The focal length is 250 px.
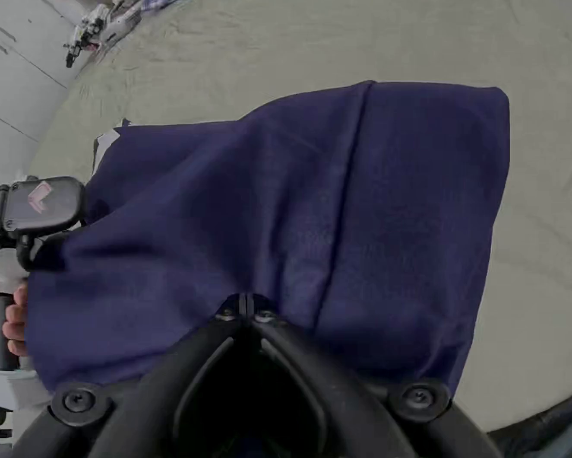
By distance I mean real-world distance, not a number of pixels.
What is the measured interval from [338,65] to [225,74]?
124 mm

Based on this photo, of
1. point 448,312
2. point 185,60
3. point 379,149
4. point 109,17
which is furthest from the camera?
point 109,17

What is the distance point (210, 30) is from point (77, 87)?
2.857ft

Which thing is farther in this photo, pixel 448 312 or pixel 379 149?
pixel 379 149

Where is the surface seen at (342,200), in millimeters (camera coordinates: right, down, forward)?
(29, -14, 124)

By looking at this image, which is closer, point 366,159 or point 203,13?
point 366,159

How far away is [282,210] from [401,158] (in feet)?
0.223

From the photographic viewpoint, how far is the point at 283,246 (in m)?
0.127

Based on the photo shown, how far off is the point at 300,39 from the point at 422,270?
0.731 ft

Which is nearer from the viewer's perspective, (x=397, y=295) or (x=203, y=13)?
(x=397, y=295)

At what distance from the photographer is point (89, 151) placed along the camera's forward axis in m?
0.315

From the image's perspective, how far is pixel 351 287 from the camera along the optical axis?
11.2cm

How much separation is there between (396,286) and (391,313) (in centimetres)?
1.2

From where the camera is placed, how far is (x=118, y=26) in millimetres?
506

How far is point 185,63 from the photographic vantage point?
0.262 metres

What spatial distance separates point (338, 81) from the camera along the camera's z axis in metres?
0.162

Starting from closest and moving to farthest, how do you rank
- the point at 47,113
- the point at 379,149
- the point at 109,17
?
the point at 379,149 → the point at 109,17 → the point at 47,113

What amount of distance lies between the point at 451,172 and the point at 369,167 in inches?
1.70

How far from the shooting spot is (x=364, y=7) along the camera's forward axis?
0.563ft

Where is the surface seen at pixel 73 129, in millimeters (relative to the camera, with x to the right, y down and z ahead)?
(-523, -229, 414)

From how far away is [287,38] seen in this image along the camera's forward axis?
19.8 cm

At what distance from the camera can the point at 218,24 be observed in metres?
0.266

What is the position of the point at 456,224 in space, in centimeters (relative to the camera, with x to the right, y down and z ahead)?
(8.0, 0.1, 10.0)
